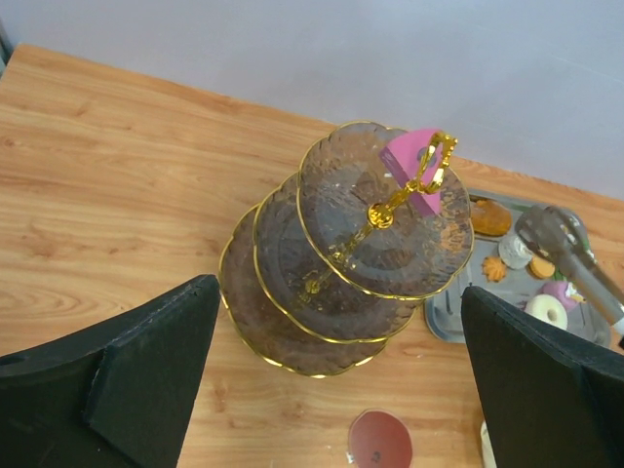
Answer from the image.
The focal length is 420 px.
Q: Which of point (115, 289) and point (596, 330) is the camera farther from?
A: Looking at point (115, 289) and point (596, 330), the one further back is point (596, 330).
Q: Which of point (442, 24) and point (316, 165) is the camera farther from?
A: Looking at point (442, 24) and point (316, 165), the one further back is point (442, 24).
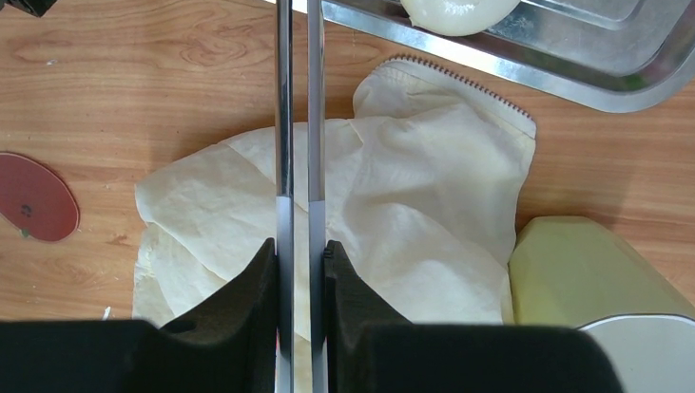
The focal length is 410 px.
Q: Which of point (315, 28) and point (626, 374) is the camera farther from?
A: Looking at point (315, 28) and point (626, 374), the one further back is point (626, 374).
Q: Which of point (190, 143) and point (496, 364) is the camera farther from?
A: Looking at point (190, 143) and point (496, 364), the one further back is point (190, 143).
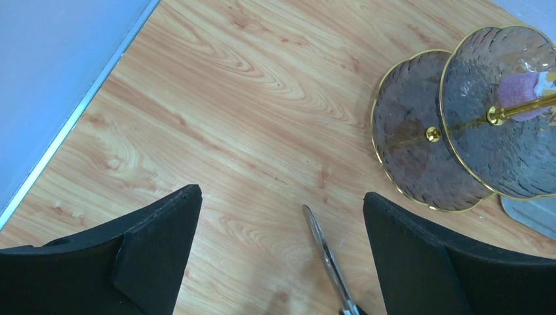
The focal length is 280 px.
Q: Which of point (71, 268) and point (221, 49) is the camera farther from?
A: Looking at point (71, 268) and point (221, 49), the one further back is point (221, 49).
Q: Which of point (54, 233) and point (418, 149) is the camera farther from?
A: Looking at point (54, 233) and point (418, 149), the one further back is point (418, 149).
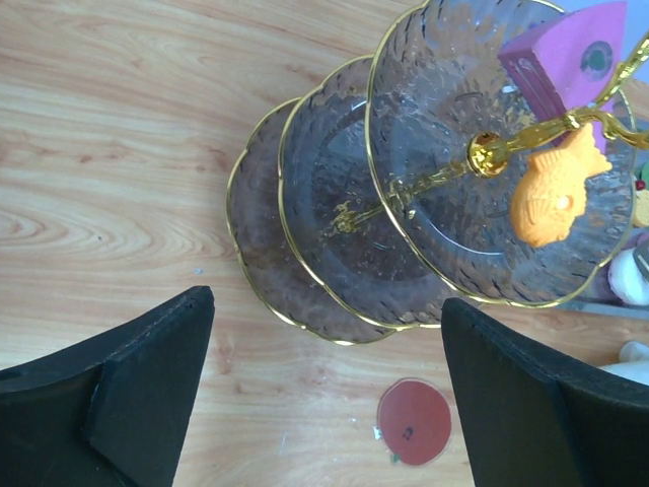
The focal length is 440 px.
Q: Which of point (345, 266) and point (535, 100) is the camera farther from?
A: Looking at point (345, 266) and point (535, 100), the one further back is point (345, 266).
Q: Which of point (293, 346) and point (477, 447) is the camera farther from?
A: Looking at point (293, 346) and point (477, 447), the one further back is point (293, 346).
